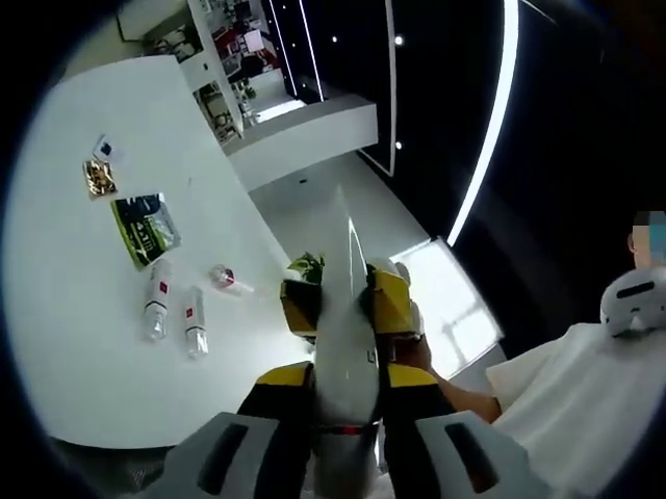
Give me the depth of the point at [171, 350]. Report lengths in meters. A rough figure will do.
0.22 meters
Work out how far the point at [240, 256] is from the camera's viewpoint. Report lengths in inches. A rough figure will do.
27 inches
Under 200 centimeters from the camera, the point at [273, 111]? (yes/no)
no
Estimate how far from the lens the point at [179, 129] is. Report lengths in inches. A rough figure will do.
17 inches
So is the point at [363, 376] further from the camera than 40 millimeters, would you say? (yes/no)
yes
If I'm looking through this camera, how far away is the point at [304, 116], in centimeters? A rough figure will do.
243 centimeters
